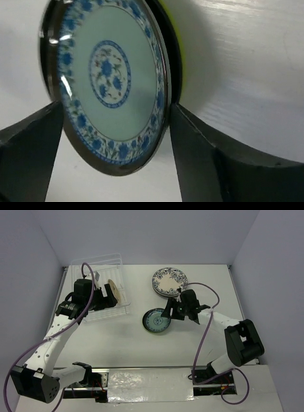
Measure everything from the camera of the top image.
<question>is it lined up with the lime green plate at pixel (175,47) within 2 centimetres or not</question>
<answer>no</answer>
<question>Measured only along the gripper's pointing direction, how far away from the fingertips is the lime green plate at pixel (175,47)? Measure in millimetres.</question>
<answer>32 millimetres</answer>
